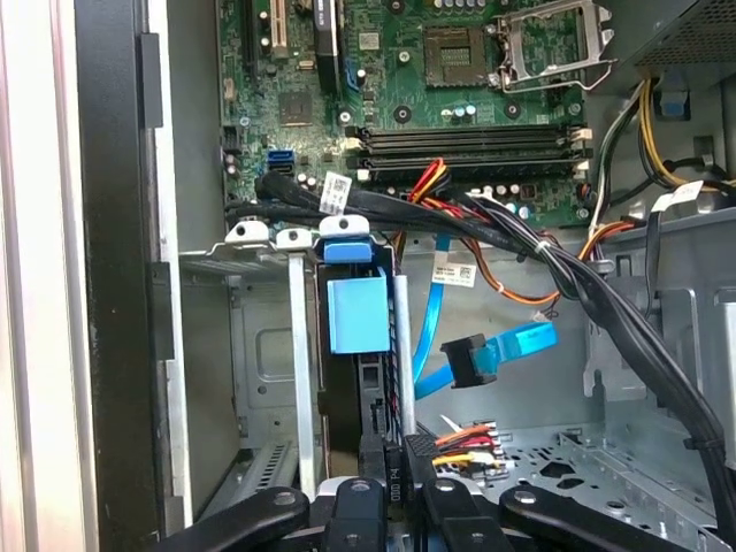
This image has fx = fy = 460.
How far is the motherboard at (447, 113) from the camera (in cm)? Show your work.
True size ≈ 24.5 cm
Opposite edges: (222, 113), (583, 113)
Size in pixels = 583 − 222 = 361 px
Depth = focal length × true size / size in pixels = 460 × 24.5 / 361 = 31.2 cm
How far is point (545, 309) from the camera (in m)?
0.316
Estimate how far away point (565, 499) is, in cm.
10.7
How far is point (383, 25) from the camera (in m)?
0.308
